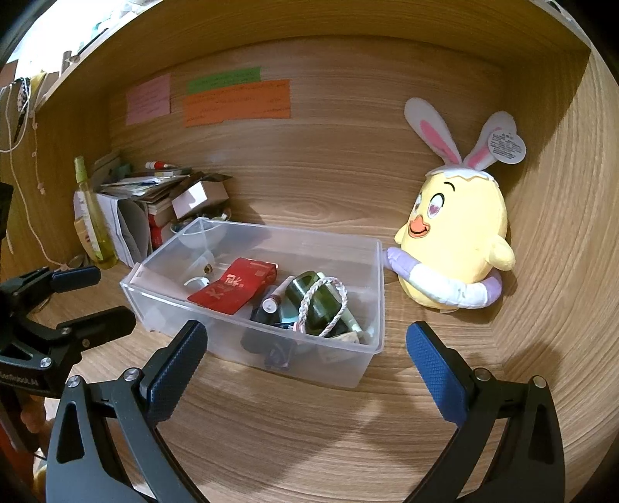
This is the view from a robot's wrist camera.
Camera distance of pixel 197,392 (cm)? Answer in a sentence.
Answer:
The camera is separated from pixel 197,392 by 18.5 cm.
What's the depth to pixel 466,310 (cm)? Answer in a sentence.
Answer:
Looking through the camera, pixel 466,310 is about 27.1 cm away.
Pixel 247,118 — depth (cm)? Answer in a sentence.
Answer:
Pixel 247,118 lies at roughly 32.9 cm from the camera.
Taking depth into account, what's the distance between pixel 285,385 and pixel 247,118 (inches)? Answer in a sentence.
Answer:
Pixel 285,385 and pixel 247,118 sit about 14.7 in from each other.
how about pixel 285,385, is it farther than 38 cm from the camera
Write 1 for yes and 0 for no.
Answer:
0
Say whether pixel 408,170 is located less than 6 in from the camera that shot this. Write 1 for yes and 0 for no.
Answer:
0
